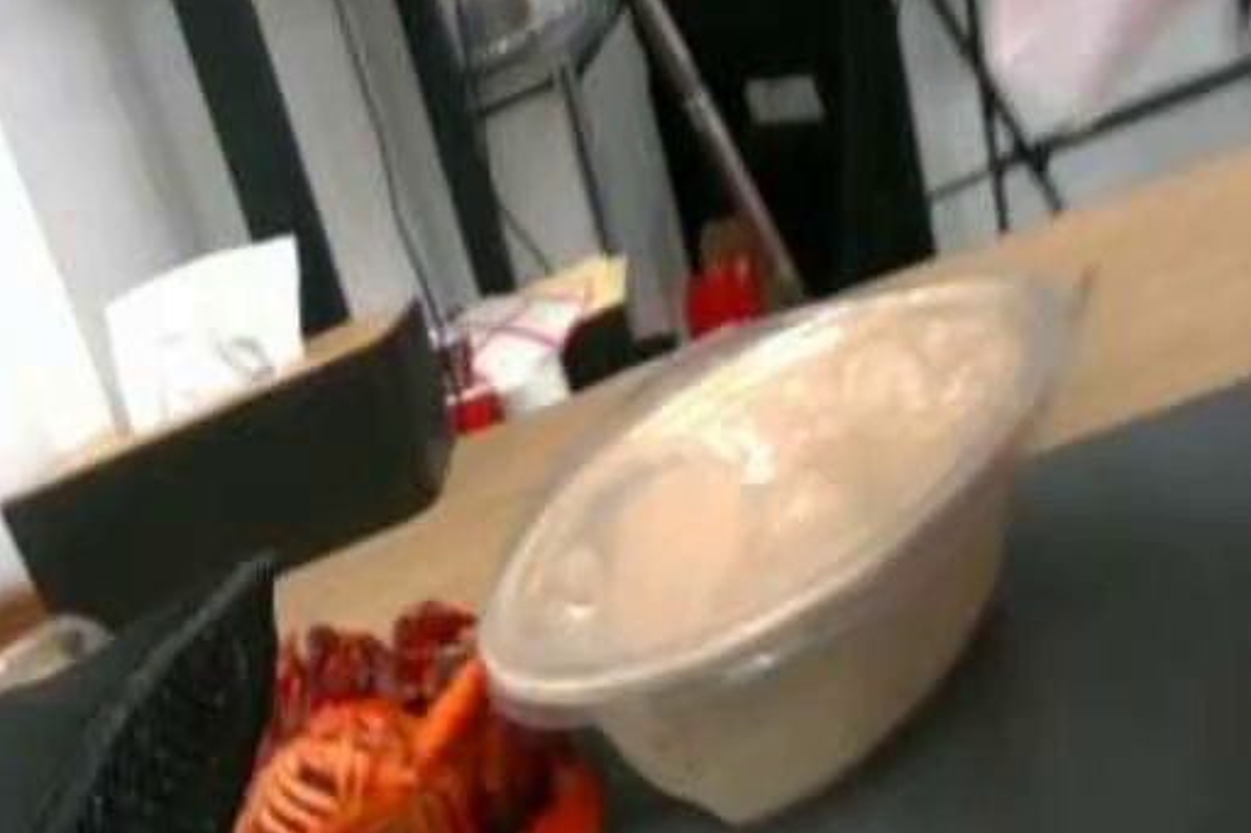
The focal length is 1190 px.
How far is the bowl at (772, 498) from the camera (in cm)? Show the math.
Real span ≈ 13.5 cm
Opposite edges: (621, 425), (986, 602)
Apparent span = √((986 - 621)² + (602 - 425)²) = 406 px
Depth = focal length · real span / apparent span = 1190 · 13.5 / 406 = 39.6 cm
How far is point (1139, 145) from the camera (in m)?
2.53
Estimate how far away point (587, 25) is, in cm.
198.4
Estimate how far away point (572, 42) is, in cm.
185.3
